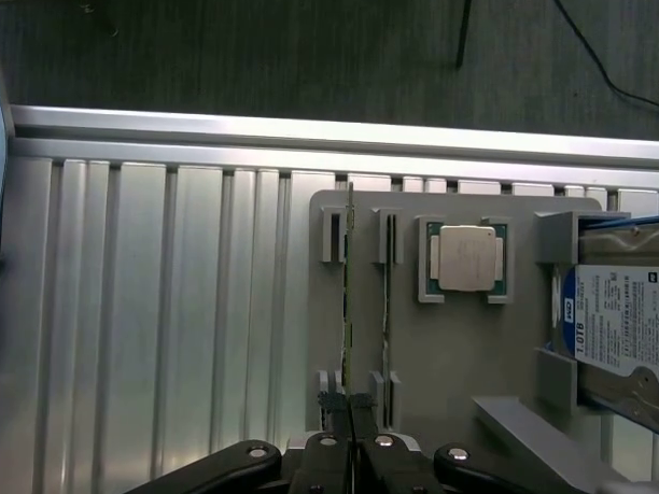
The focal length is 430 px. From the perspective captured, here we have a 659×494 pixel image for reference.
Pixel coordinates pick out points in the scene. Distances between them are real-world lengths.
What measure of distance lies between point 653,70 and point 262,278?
142.0 cm

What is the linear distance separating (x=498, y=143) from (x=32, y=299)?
1.136 ft

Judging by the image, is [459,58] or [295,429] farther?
[459,58]

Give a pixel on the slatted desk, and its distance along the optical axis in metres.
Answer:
(174,308), 0.292 metres

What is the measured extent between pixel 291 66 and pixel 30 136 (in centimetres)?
94.1

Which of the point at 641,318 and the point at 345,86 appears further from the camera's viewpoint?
the point at 345,86

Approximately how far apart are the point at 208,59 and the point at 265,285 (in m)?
1.022

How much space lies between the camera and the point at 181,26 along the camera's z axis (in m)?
1.125

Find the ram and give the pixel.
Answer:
[348, 286]

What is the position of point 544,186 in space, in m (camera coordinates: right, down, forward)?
(0.156, -0.044, 0.307)

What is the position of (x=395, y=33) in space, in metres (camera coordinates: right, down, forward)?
(0.181, -0.584, 1.157)

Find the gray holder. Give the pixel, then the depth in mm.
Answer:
(456, 350), 293 mm

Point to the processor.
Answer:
(466, 256)

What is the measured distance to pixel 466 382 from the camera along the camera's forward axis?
29.3cm

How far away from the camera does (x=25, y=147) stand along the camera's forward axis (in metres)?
0.290

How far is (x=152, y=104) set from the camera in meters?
1.112

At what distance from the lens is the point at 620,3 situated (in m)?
1.204

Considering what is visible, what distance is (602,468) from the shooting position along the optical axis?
0.189 metres

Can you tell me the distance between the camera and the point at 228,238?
29.8 cm

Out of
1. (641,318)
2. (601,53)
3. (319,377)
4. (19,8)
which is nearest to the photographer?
(641,318)

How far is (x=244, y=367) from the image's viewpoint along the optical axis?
293 millimetres
